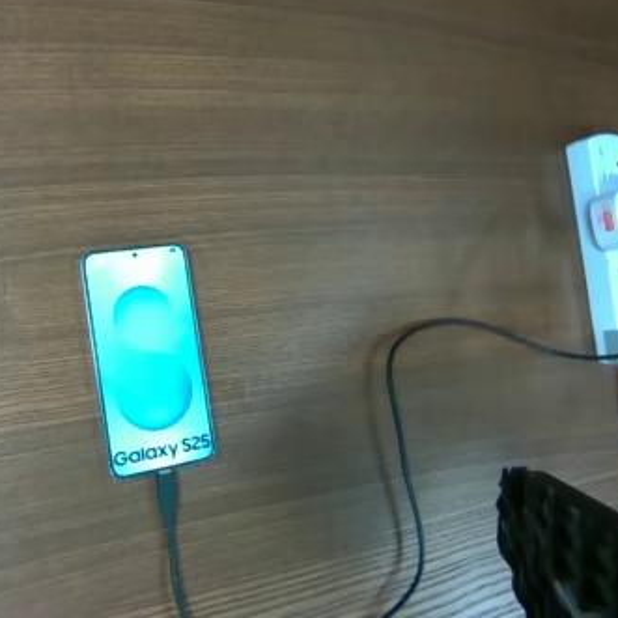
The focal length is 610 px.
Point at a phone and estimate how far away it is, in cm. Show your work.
Location: (142, 318)
Endpoints: (132, 249), (165, 467)
Size in the image = √((165 - 132)² + (467 - 249)²) = 220 px
Physical size ≈ 14.4 cm
Distance = focal length · physical size / size in the image = 610 · 14.4 / 220 = 39.9 cm
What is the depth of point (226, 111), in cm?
44.7
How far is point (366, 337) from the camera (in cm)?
46.2
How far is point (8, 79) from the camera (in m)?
0.40
